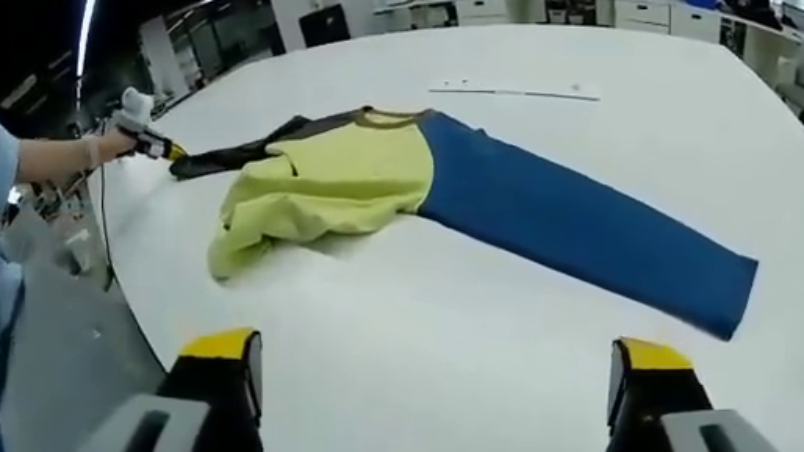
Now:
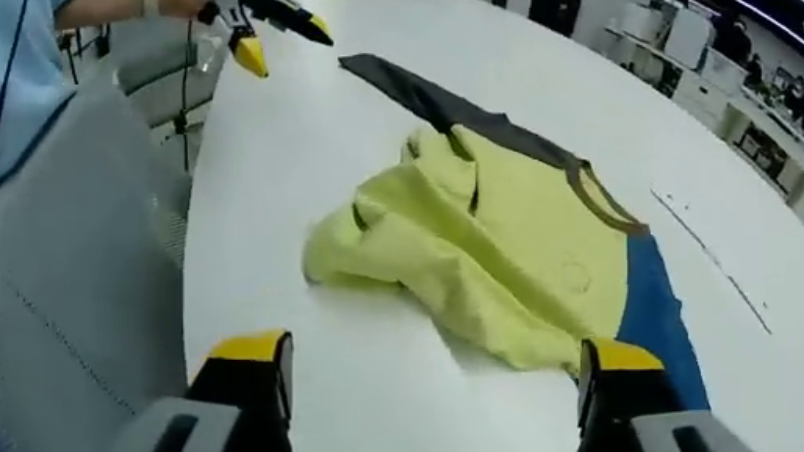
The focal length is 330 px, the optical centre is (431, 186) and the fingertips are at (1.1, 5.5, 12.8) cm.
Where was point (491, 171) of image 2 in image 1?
[299, 151]
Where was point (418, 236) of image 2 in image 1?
[257, 201]
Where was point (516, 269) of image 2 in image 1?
[337, 183]
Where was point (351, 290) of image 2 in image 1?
[245, 268]
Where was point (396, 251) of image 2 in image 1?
[248, 218]
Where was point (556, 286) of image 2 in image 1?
[372, 176]
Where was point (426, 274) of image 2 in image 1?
[273, 216]
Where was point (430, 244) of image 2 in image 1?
[266, 199]
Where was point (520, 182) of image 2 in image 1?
[324, 147]
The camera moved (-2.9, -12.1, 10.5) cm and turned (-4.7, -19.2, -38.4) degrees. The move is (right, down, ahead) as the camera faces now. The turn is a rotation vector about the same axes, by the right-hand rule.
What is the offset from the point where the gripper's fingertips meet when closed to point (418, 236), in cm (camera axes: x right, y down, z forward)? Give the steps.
In image 1: (257, 201)
Lens distortion: too large to triangulate
Estimated depth ≈ 22.5 cm
Right of the camera = (x − centre x) × depth ÷ focal length = (418 − 431) × 22.5 ÷ 330 = -0.9 cm
Down from the camera = (y − centre y) × depth ÷ focal length = (236 − 186) × 22.5 ÷ 330 = 3.4 cm
Offset = (right, down, depth) − fingertips = (-0.9, 3.4, 22.5) − (1.1, 5.5, 12.8) = (-2.0, -2.1, 9.7) cm
Between the fingers? no
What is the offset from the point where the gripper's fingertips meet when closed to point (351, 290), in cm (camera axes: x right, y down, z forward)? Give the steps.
In image 1: (245, 268)
Lens distortion: too large to triangulate
Estimated depth ≈ 23.9 cm
Right of the camera ≈ -6.1 cm
Down from the camera ≈ 7.9 cm
Offset = (right, down, depth) − fingertips = (-6.1, 7.9, 23.9) − (1.1, 5.5, 12.8) = (-7.2, 2.4, 11.1) cm
Between the fingers? no
